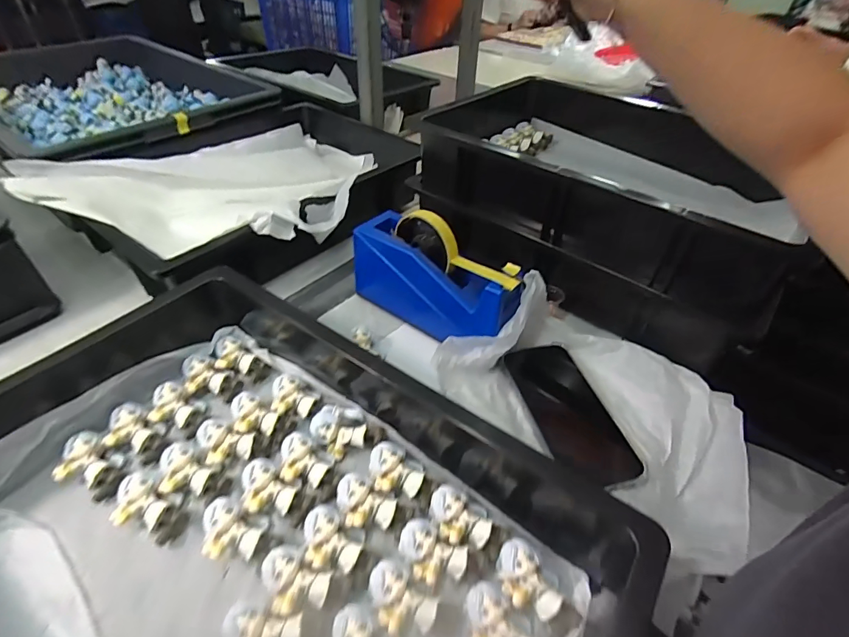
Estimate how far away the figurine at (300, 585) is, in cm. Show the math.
Edges: (260, 573), (332, 573)
True size ≈ 5.0 cm
Size in pixels = 332 - 260 = 72 px
Focal length ≈ 430 px
Depth = focal length × true size / size in pixels = 430 × 5.0 / 72 = 29.9 cm
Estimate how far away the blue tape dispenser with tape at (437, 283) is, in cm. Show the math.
Edges: (354, 230), (509, 320)
True size ≈ 20.5 cm
Size in pixels = √((509 - 354)² + (320 - 230)²) = 179 px
Depth = focal length × true size / size in pixels = 430 × 20.5 / 179 = 49.2 cm
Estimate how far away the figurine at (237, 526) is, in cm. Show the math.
Edges: (202, 525), (268, 525)
True size ≈ 4.9 cm
Size in pixels = 268 - 202 = 66 px
Depth = focal length × true size / size in pixels = 430 × 4.9 / 66 = 31.9 cm
